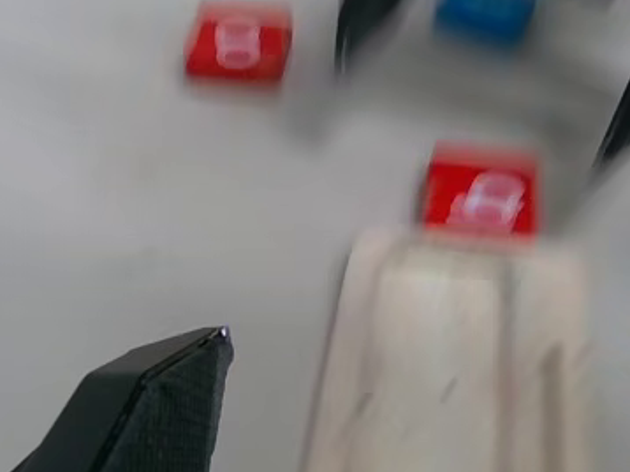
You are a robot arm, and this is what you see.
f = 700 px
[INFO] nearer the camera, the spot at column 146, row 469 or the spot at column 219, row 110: spot at column 146, row 469
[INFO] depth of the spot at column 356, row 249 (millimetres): 180
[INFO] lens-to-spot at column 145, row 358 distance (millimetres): 86
